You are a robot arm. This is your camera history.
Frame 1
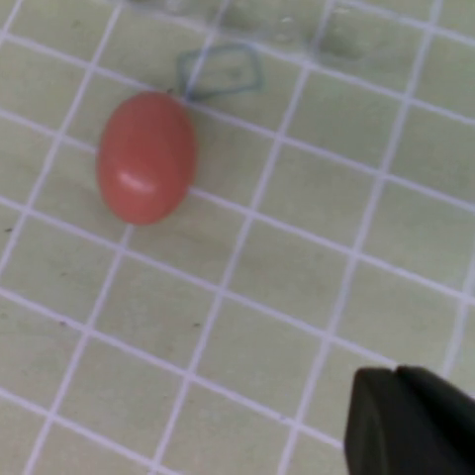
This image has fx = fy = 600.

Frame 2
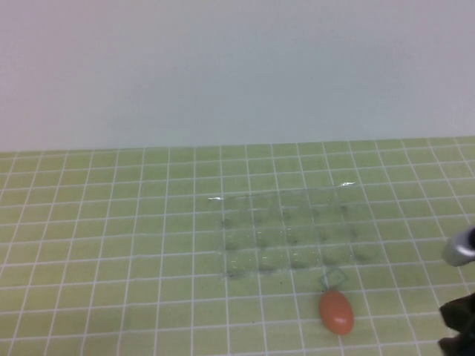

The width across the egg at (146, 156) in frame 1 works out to 4 centimetres.
